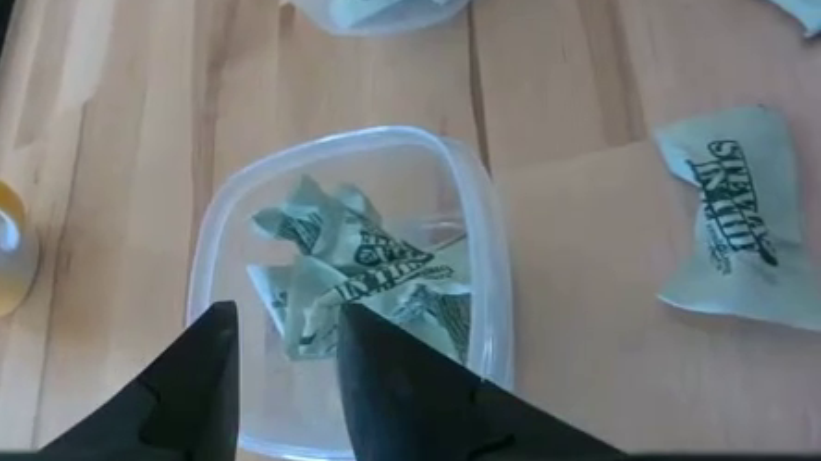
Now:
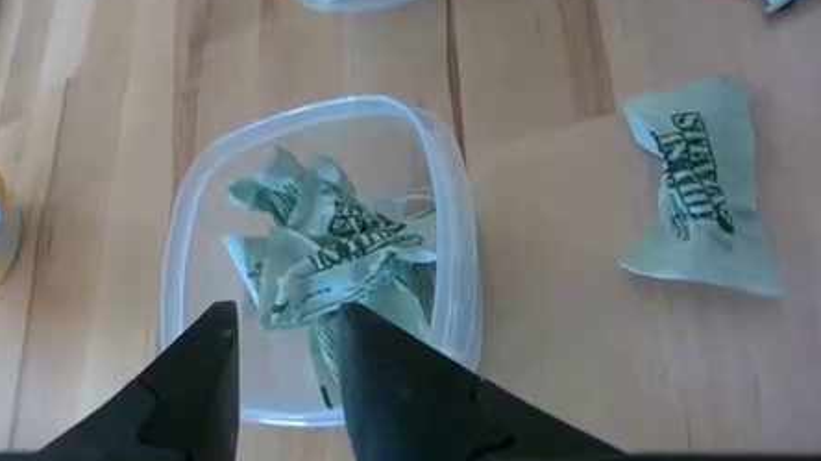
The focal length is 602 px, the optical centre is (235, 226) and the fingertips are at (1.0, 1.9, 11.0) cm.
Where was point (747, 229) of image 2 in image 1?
[792, 262]
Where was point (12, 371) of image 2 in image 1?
[31, 393]
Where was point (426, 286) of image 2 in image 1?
[455, 317]
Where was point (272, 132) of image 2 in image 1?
[296, 161]
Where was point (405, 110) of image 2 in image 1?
[433, 139]
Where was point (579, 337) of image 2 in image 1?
[617, 373]
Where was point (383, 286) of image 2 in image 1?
[412, 318]
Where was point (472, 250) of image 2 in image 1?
[506, 283]
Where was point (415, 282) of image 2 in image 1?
[444, 314]
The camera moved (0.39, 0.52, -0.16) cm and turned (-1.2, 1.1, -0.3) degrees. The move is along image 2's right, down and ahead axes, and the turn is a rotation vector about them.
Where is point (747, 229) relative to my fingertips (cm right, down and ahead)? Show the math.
Same point in image 1: (792, 262)
Lens distortion: small
Without the rotation = (792, 262) rotated by (1.2, -1.1, 0.3) degrees = (770, 252)
Parallax in x = 770 - 747 = 23 px
Pixels from centre = 770 - 235 = 535 px
Depth = (focal length * move right - pixels from centre * move ahead) / parallax = (602 * 0.39 - 535 * (-0.16)) / 23 = (234.78 - (-85.6)) / 23 = 320.38 / 23 = 13.9 cm
Right of the camera ≈ 12.0 cm
Down from the camera ≈ 0.1 cm
From the fingertips = (right, down, depth) - fingertips = (12.0, 0.1, 13.9) - (1.0, 1.9, 11.0) = (11.0, -1.8, 2.9) cm
Would the fingertips close on that exact spot? no
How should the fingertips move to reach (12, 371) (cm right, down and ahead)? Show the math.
Same point in image 1: (31, 393)
Lens distortion: small
Without the rotation = (31, 393) rotated by (1.2, -1.1, 0.3) degrees = (18, 379)
Parallax in y = 379 - 371 = 8 px, too small to triangulate
Estimated depth ≈ 29.1 cm
Right of the camera = (x - centre x) * depth / focal length = (12 - 235) * 29.1 / 602 = -10.8 cm
Down from the camera = (y - centre y) * depth / focal length = (371 - 226) * 29.1 / 602 = 7.0 cm
From the fingertips = (right, down, depth) - fingertips = (-10.8, 7.0, 29.1) - (1.0, 1.9, 11.0) = (-11.8, 5.1, 18.1) cm
Would the fingertips close on that exact spot? no
